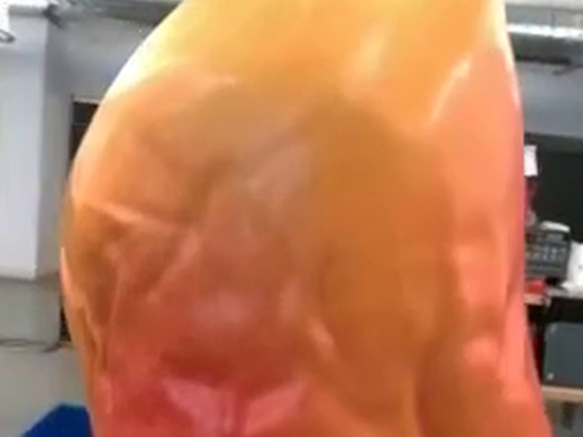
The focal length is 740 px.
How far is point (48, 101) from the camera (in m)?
5.16
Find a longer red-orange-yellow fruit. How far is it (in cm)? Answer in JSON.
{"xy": [292, 233], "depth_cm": 6.8}
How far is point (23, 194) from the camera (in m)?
5.24
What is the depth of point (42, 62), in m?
5.11
